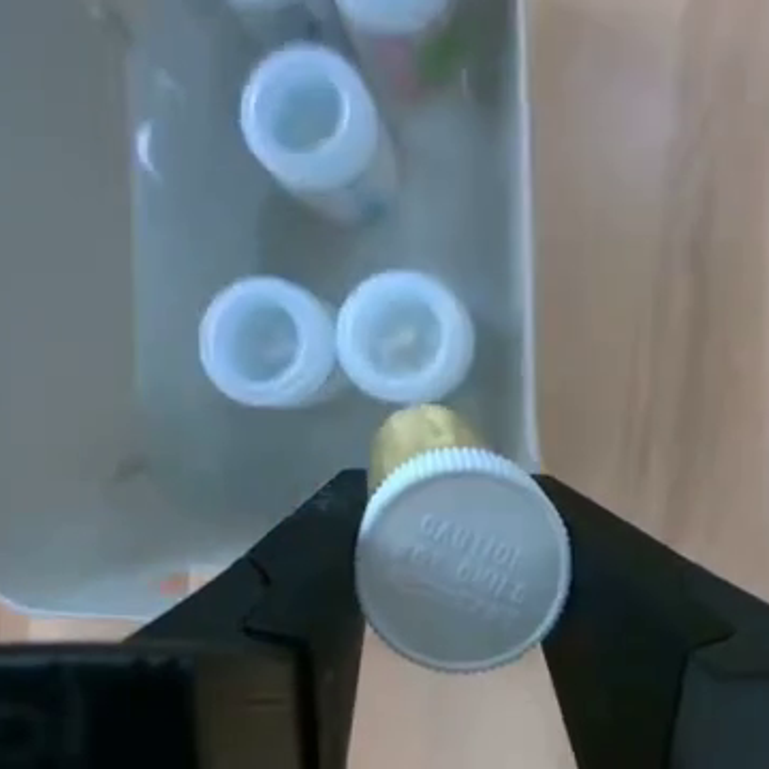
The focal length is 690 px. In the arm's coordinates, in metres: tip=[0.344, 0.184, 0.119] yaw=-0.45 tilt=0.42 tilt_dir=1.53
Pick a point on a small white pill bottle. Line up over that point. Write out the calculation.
Small white pill bottle: at (460, 560)
Where the gripper would land: (455, 510)
Offset right in the picture ≈ 0.004 m
Offset up in the picture ≈ -0.001 m
Picture right, in the arm's axes = (cos(yaw), sin(yaw)) = (cos(-0.45), sin(-0.45)) = (0.900, -0.435)
Picture up, in the arm's axes = (-sin(yaw), cos(yaw)) = (0.435, 0.900)
Move = offset right · picture right + offset up · picture up = 0.004 · (0.900, -0.435) + (-0.001) · (0.435, 0.900) = (0.003, -0.003) m
Target = tip + move = (0.344, 0.184) + (0.003, -0.003) = (0.347, 0.181) m
Length of the move = √(0.003² + (-0.003)²) = 0.004 m
Lined up already (within 0.02 m)? 0.004 < 0.02, so yes
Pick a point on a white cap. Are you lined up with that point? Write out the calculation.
White cap: at (464, 609)
Where the gripper would land: (455, 510)
Offset right in the picture ≈ 0.004 m
Offset up in the picture ≈ -0.007 m
Picture right, in the arm's axes = (cos(yaw), sin(yaw)) = (cos(-0.45), sin(-0.45)) = (0.900, -0.435)
Picture up, in the arm's axes = (-sin(yaw), cos(yaw)) = (0.435, 0.900)
Move = offset right · picture right + offset up · picture up = 0.004 · (0.900, -0.435) + (-0.007) · (0.435, 0.900) = (0.001, -0.008) m
Target = tip + move = (0.344, 0.184) + (0.001, -0.008) = (0.345, 0.176) m
Length of the move = √(0.001² + (-0.008)²) = 0.008 m
Lined up (within 0.02 m)? 0.008 < 0.02, so yes
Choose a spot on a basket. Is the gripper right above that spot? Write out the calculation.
Basket: at (24, 321)
Where the gripper would land: (455, 510)
Offset right in the picture ≈ -0.121 m
Offset up in the picture ≈ 0.041 m
Picture right, in the arm's axes = (cos(yaw), sin(yaw)) = (cos(-0.45), sin(-0.45)) = (0.900, -0.435)
Picture up, in the arm's axes = (-sin(yaw), cos(yaw)) = (0.435, 0.900)
Move = offset right · picture right + offset up · picture up = -0.121 · (0.900, -0.435) + 0.041 · (0.435, 0.900) = (-0.091, 0.090) m
Target = tip + move = (0.344, 0.184) + (-0.091, 0.090) = (0.253, 0.274) m
Length of the move = √((-0.091)² + 0.090²) = 0.128 m
Lined up (within 0.02 m)? 0.128 ≥ 0.02, so no
